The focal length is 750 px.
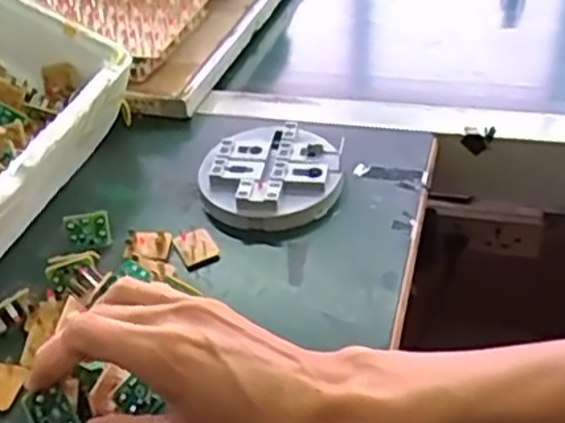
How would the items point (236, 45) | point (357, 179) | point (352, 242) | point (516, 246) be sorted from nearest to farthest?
point (352, 242), point (357, 179), point (236, 45), point (516, 246)

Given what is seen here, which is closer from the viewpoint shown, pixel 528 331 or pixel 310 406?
pixel 310 406

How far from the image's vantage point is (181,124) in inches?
24.73

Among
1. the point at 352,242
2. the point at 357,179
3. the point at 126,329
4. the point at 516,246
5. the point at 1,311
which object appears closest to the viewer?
the point at 126,329

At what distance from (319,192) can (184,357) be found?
0.730 ft

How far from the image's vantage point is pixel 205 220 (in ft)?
1.735

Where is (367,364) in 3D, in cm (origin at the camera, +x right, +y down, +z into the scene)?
(4.0, 7.3, 35.8)

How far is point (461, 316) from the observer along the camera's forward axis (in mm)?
911

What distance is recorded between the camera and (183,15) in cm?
66.2

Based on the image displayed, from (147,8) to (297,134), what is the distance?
21.3 cm

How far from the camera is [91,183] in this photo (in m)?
0.571

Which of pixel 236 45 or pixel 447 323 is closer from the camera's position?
pixel 236 45

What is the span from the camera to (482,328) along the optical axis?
2.998 ft

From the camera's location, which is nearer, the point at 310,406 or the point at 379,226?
the point at 310,406

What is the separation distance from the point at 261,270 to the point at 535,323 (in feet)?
1.712

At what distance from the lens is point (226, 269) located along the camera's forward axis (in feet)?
1.676

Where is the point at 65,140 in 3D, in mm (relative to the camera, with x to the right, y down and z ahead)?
(-148, -48, 508)

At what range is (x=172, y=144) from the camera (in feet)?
1.994

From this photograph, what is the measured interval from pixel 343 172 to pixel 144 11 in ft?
0.846

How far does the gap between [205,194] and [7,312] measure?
15.5cm

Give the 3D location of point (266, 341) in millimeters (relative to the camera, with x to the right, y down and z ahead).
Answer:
(-8, 62, 357)

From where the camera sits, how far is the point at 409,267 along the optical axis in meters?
0.484

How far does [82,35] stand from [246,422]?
0.361m
